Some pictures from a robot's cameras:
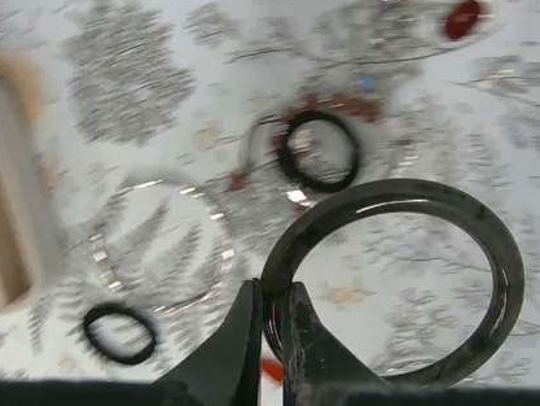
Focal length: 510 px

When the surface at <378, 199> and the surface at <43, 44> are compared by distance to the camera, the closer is the surface at <378, 199>.
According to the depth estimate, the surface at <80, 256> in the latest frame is 9.8 inches from the camera.
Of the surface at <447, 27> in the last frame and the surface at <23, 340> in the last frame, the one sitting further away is the surface at <23, 340> in the last frame.
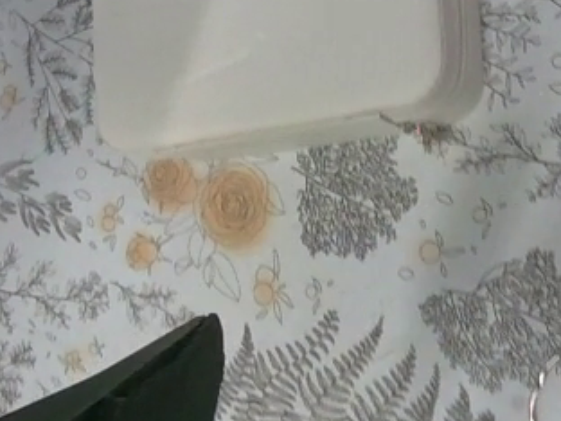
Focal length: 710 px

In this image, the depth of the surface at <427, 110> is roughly 9.9 inches.
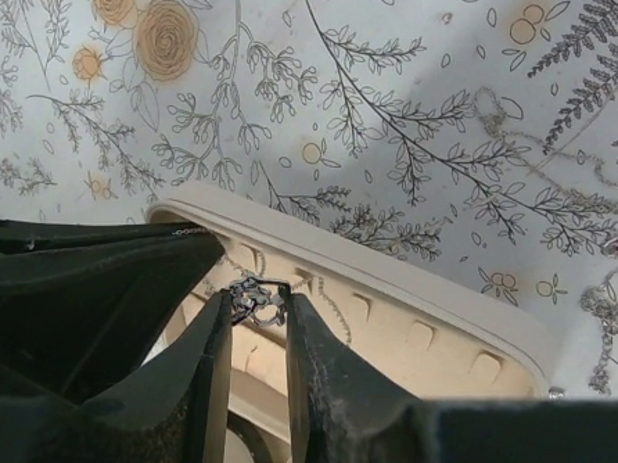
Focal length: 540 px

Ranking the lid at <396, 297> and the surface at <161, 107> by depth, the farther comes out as the surface at <161, 107>.
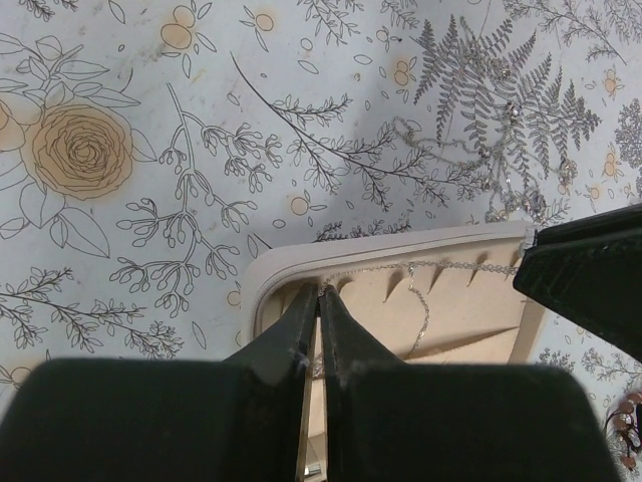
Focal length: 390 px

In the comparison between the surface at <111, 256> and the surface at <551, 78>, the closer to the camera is the surface at <111, 256>.
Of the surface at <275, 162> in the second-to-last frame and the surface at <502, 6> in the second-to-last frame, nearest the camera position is the surface at <502, 6> in the second-to-last frame.
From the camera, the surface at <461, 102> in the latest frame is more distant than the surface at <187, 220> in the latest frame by 2.2 inches.
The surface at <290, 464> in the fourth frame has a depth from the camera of 2.8 inches.
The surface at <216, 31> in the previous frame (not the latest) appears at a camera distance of 9.8 inches.
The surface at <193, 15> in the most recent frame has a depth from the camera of 6.9 inches.
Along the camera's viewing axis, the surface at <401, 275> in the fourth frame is 6.7 inches out.
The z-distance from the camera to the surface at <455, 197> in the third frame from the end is 11.0 inches.
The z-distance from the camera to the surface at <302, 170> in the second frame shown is 12.5 inches.
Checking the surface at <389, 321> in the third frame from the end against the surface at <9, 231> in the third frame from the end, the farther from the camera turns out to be the surface at <9, 231> in the third frame from the end.
